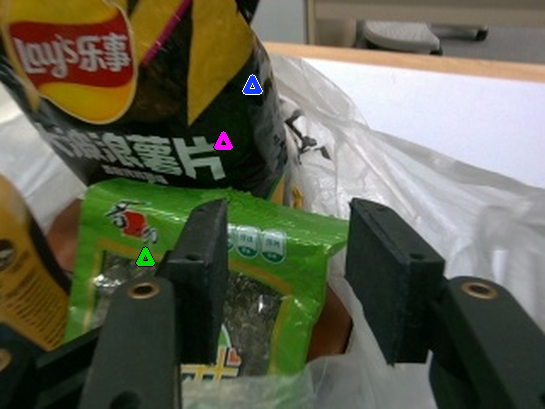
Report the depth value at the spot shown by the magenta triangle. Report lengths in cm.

Roughly 14.8 cm

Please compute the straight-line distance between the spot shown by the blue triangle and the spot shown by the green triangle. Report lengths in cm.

Roughly 7.7 cm

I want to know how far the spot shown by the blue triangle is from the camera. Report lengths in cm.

Roughly 13.3 cm

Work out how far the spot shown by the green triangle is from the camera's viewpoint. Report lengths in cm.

Roughly 14.3 cm

